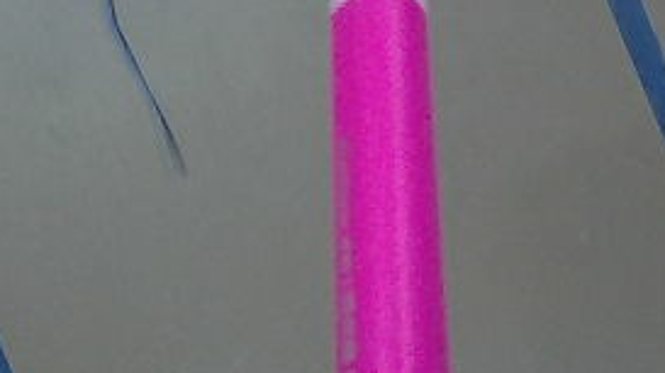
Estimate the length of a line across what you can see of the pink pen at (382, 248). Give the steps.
Actual span ≈ 1.5 cm
Opposite edges: (336, 250), (441, 246)
Span in the image = sqrt((441 - 336)^2 + (250 - 246)^2) = 105 px
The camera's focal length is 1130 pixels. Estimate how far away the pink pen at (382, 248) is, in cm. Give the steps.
Distance = focal length * actual span / span in the image = 1130 * 1.5 / 105 = 16.1 cm
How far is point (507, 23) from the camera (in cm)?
36.6
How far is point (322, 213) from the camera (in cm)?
37.3
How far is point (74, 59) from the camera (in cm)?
37.8
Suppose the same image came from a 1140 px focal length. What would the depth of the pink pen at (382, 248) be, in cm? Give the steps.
Distance = focal length * actual span / span in the image = 1140 * 1.5 / 105 = 16.3 cm
